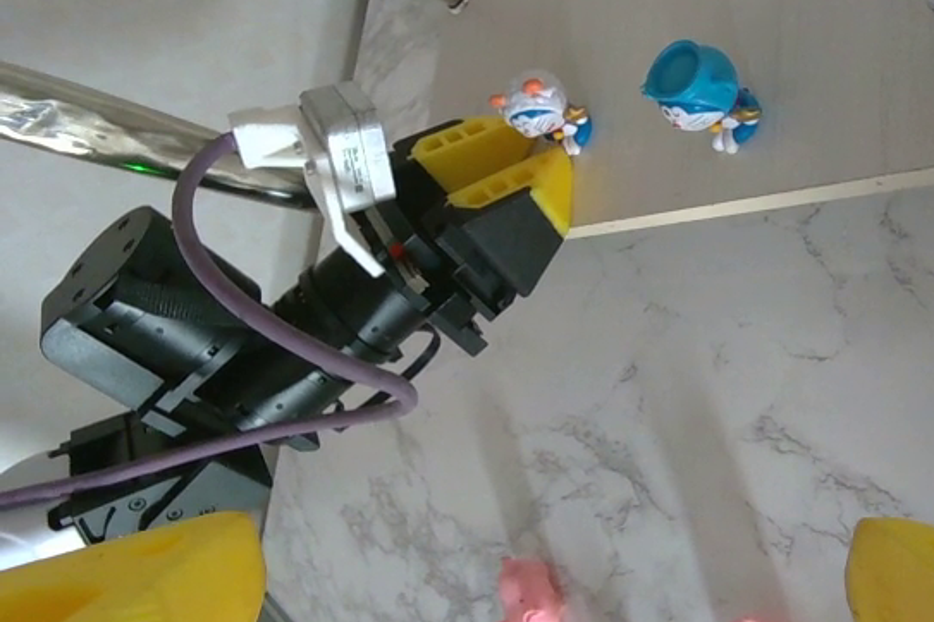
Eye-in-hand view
Swinging the camera right or left would put the blue toy seen at [699, 86] closer to the centre of view. Which is it?
Answer: right
To grab the blue toy seen at [699, 86], should the gripper move toward the left or right side of the image?
Answer: right
